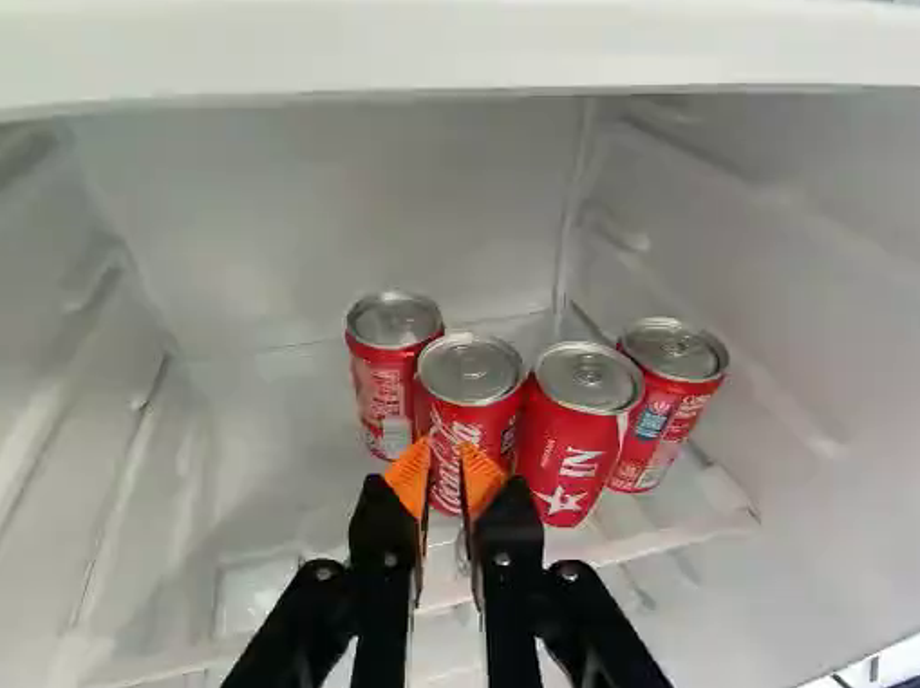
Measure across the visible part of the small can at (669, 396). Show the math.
Actual size ≈ 9.3 cm
Endpoints: (665, 471), (675, 317)
Size in pixels = sqrt((675 - 665)^2 + (471 - 317)^2) = 154 px
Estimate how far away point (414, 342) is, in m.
0.23
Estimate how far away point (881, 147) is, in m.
0.17
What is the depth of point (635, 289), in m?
0.34
